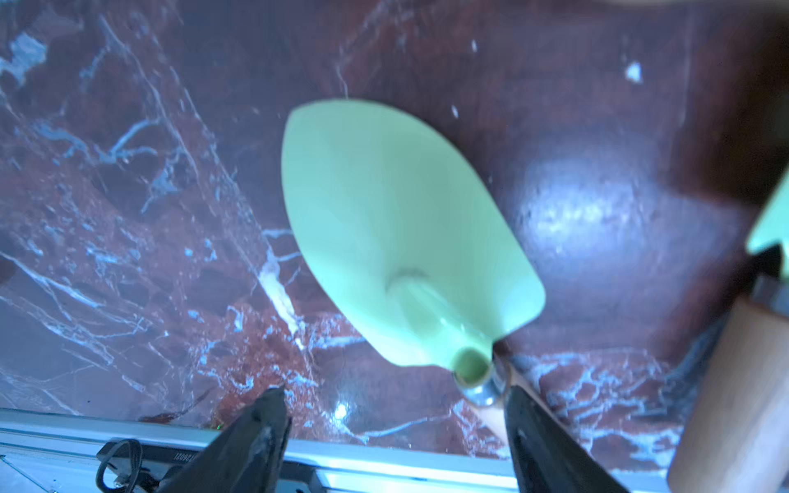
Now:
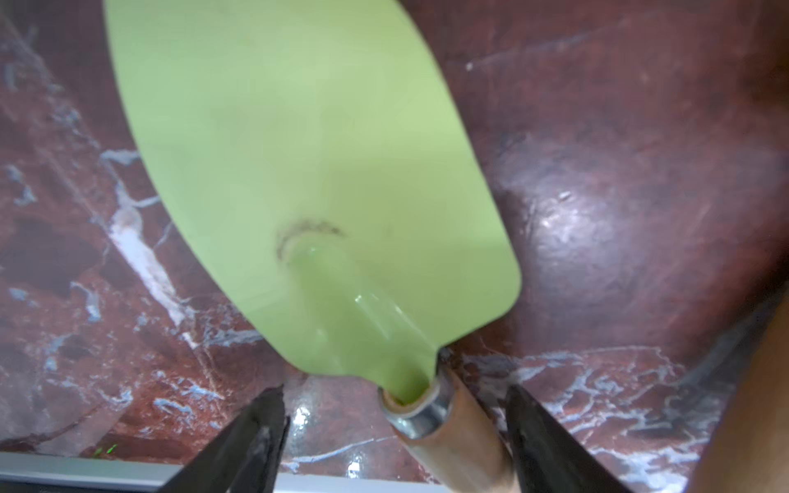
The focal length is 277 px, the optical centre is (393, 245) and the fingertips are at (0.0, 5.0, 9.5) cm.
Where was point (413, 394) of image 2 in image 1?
[477, 374]
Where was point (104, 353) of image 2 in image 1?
[240, 353]
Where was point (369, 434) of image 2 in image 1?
[424, 414]
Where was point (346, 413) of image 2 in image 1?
[407, 397]
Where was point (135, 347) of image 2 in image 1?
[261, 349]
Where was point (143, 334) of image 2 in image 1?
[268, 340]
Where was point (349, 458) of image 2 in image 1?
[408, 433]
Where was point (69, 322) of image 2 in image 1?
[221, 332]
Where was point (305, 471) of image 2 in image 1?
[373, 443]
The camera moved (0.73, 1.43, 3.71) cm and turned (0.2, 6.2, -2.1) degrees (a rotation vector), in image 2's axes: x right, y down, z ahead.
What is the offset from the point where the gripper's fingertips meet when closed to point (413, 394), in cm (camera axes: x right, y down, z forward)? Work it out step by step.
Match in image 1: (477, 374)
Lens distortion: small, but non-square pixels can throw off triangulation
Depth ≈ 8.3 cm
Right of the camera ≈ 0.6 cm
Down from the camera ≈ 4.2 cm
From the fingertips = (right, down, depth) - fingertips = (0.6, 4.2, 8.3) - (0.0, 5.0, 9.5) = (0.6, -0.8, -1.2) cm
Is that point where the fingertips would close? maybe
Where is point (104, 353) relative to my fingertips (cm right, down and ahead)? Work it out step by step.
Match in image 1: (240, 353)
Lens distortion: small
With the camera's turn undone = (240, 353) rotated by (-0.2, -6.2, 2.1) degrees = (194, 355)
Disparity in x = 194 - 104 = 90 px
Pixels from centre = 194 - 393 = -199 px
Depth = (focal length * move right - pixels from centre * move ahead) / disparity = (277 * 0.73 - (-199) * 3.71) / 90 = (202.21 - (-738.29)) / 90 = 940.5 / 90 = 10.4 cm
Right of the camera ≈ -10.9 cm
Down from the camera ≈ 3.8 cm
From the fingertips = (right, down, depth) - fingertips = (-10.9, 3.8, 10.4) - (0.0, 5.0, 9.5) = (-10.9, -1.2, 0.9) cm
Is that point where the fingertips would close? no
